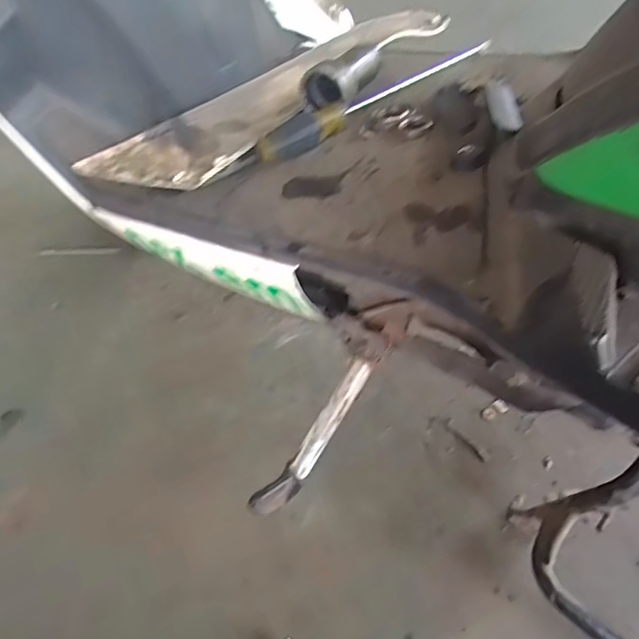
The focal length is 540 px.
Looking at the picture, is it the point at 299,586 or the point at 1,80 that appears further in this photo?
the point at 299,586

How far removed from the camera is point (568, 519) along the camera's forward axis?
585 mm

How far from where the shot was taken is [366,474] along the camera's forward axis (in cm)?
75.0

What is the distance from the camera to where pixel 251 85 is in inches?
26.06

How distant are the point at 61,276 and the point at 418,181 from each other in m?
0.809

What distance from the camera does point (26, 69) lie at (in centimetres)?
57.0

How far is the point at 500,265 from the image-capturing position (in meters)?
0.395

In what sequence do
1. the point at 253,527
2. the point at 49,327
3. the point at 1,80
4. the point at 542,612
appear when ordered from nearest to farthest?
the point at 1,80 → the point at 542,612 → the point at 253,527 → the point at 49,327

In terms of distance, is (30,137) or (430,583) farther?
(430,583)

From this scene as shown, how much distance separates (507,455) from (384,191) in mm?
448

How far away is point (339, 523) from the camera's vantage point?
0.720 meters

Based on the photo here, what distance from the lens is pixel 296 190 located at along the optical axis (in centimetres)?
51.9

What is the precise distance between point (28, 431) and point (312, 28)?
1.211 meters

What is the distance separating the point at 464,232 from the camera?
426 millimetres

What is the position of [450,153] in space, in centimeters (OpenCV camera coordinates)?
(12.3, -15.5, 50.1)

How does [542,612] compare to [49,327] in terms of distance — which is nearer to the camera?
[542,612]

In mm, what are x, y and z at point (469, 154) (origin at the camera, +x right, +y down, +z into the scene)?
(133, -146, 476)

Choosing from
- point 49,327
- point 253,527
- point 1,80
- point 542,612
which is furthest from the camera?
point 49,327

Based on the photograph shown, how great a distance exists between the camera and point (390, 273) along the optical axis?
412mm

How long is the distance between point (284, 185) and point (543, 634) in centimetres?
57.5

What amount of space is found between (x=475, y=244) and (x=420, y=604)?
0.472 metres

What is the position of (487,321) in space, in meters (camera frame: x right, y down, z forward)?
(0.115, 0.001, 0.367)

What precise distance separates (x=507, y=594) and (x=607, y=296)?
1.569ft
